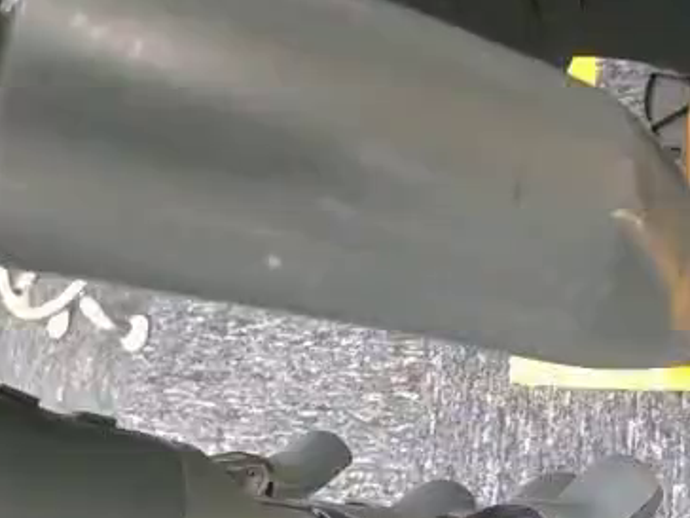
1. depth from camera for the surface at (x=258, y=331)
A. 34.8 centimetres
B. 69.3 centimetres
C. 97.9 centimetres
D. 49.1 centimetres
C
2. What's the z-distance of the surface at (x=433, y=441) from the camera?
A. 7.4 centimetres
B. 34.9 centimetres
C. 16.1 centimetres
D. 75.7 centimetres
D
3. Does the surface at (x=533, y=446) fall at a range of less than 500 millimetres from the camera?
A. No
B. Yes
A
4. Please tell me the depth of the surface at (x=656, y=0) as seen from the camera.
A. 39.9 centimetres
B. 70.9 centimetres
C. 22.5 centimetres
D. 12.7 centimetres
C
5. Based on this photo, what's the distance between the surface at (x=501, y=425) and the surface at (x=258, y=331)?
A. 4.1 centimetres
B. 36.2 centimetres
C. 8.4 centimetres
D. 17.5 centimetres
B
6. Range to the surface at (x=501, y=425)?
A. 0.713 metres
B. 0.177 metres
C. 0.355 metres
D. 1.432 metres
A
